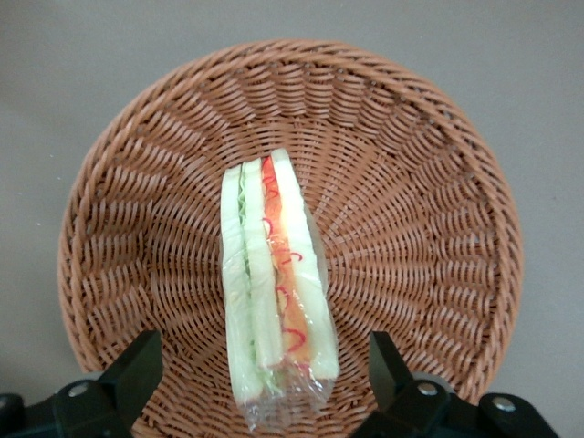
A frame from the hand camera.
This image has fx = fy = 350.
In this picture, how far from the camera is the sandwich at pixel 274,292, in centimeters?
Approximately 16.9 cm.

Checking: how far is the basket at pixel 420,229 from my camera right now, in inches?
Approximately 10.3 in.

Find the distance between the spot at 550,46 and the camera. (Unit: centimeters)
Approximately 27.2 cm.

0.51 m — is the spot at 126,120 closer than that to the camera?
Yes.

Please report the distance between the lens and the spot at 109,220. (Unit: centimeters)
Approximately 23.1 cm.

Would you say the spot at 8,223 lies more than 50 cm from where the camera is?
No.

